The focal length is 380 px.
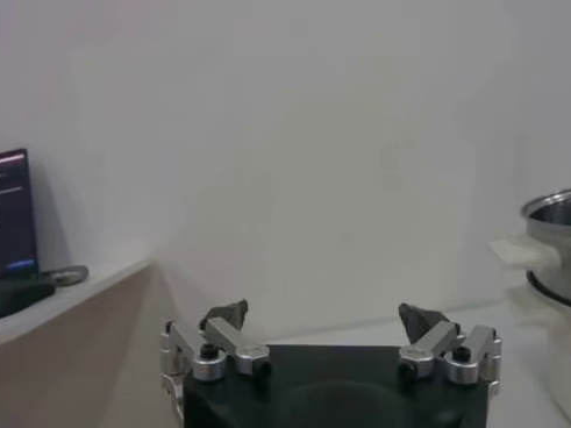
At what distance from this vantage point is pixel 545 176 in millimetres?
641

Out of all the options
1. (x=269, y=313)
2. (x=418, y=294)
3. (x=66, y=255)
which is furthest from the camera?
(x=66, y=255)

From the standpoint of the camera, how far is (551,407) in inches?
15.23

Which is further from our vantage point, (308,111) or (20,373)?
(20,373)

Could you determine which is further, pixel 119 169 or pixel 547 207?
pixel 119 169

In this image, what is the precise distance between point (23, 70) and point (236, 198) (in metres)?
0.50

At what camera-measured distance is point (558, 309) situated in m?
0.34

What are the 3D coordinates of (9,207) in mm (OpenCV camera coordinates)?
(-543, -12, 786)

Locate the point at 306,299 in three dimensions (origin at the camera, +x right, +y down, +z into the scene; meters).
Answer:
(0.042, 0.165, 0.740)

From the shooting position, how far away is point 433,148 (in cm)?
66.8

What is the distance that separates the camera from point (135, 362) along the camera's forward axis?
32.57 inches

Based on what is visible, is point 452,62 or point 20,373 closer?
point 452,62

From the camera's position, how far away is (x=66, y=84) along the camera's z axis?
0.78 meters

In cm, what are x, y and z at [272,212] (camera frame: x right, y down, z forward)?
(-2.3, -0.3, 73.2)

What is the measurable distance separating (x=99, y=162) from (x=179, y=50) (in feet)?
0.89

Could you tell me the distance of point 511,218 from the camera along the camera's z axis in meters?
0.66

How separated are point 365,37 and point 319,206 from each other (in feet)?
1.01

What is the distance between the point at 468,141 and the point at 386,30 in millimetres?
239

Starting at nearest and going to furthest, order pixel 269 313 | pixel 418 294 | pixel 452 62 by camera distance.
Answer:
pixel 452 62 → pixel 418 294 → pixel 269 313

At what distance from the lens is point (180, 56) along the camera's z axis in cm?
73.0

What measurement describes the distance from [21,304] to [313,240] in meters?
0.46

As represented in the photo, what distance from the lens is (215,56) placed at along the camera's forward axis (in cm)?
71.8

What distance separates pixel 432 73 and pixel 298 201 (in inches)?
12.84
